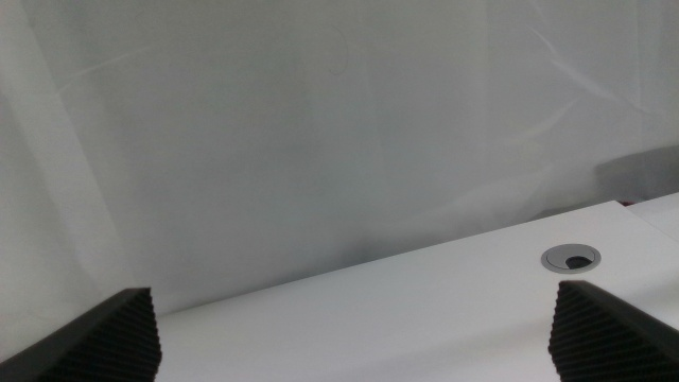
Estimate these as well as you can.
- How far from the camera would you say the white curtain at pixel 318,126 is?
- The camera is 0.572 m from the white curtain at pixel 318,126.
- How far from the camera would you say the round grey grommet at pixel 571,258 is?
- The camera is 0.503 m from the round grey grommet at pixel 571,258.
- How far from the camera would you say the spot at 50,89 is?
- The camera is 0.526 m from the spot at 50,89.
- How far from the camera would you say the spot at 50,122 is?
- The camera is 0.536 m from the spot at 50,122.
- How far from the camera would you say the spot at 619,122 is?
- The camera is 0.624 m from the spot at 619,122.
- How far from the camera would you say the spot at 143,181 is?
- The camera is 0.570 m from the spot at 143,181.
